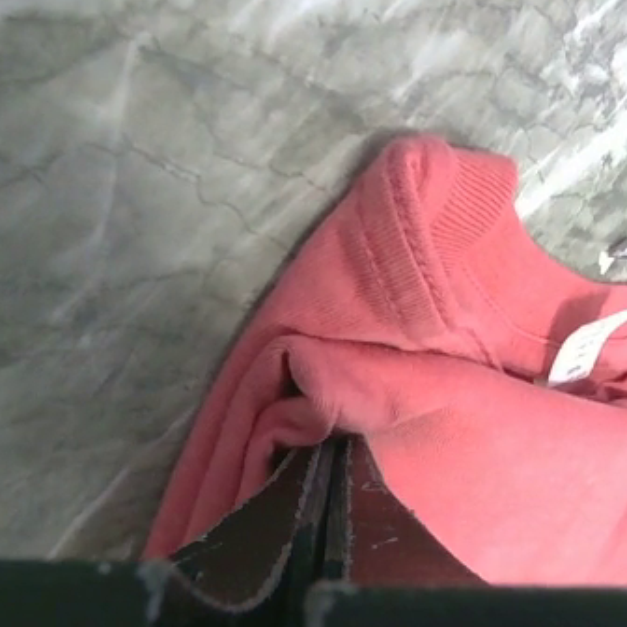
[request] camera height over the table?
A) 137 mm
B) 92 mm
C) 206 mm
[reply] B
